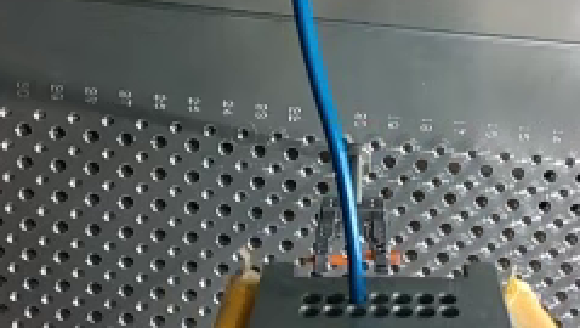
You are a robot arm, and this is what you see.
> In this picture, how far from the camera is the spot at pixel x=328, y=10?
Maybe 42cm.
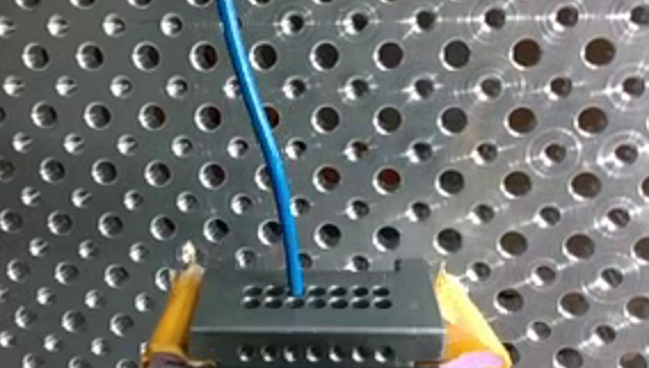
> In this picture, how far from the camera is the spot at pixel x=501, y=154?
Maybe 22cm.
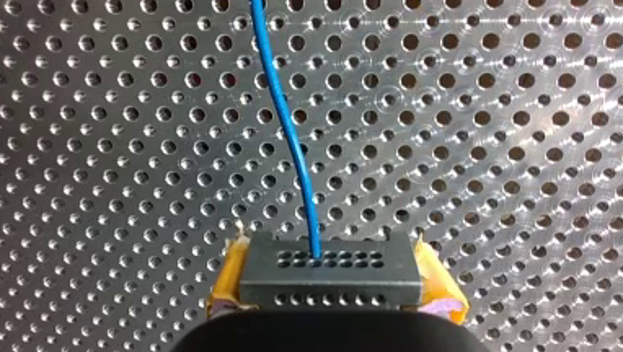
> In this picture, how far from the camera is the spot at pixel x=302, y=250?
Maybe 13cm.
